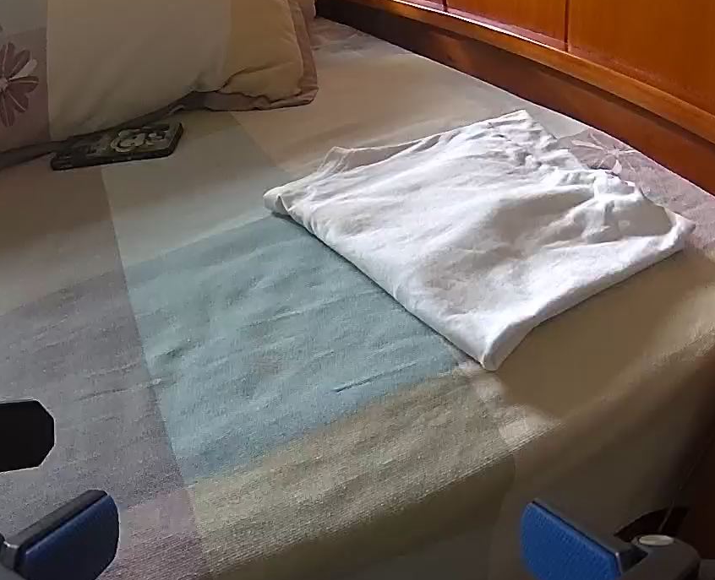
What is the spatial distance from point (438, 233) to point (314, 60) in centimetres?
57.7

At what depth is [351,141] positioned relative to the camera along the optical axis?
642 millimetres

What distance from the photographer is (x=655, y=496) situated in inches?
15.92

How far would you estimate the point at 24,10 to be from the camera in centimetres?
66.9

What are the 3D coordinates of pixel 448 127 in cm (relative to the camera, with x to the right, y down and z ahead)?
(9.6, -17.1, 64.8)

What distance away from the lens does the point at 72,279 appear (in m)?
0.481

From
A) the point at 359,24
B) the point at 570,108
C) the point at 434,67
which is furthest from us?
the point at 359,24

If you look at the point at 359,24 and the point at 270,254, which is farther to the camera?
the point at 359,24

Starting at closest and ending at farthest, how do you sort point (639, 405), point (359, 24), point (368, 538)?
point (368, 538) → point (639, 405) → point (359, 24)

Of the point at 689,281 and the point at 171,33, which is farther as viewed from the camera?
the point at 171,33

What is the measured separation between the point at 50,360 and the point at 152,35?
1.575 ft

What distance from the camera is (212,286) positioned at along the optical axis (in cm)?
44.8

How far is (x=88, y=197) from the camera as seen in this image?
607 millimetres

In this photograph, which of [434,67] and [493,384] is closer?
[493,384]

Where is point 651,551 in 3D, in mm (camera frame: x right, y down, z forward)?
(44, 37, 80)

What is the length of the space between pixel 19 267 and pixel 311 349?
12.10 inches

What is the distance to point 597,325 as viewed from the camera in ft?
1.244

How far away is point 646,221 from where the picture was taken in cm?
43.6

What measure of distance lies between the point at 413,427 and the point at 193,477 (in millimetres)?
119

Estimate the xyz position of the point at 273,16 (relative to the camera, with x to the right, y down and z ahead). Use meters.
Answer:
(-0.105, -0.361, 0.770)

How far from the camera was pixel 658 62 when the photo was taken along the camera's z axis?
0.538 m

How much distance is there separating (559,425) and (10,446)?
0.279 meters

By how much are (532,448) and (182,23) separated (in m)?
0.649
